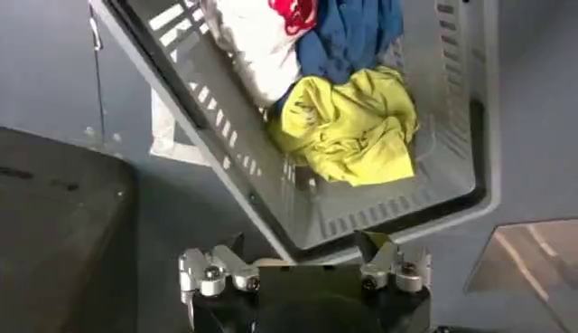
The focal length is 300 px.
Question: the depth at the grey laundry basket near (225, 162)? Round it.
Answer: approx. 36 cm

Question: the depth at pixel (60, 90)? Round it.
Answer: approx. 52 cm

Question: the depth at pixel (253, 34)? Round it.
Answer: approx. 38 cm

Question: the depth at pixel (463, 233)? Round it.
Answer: approx. 75 cm

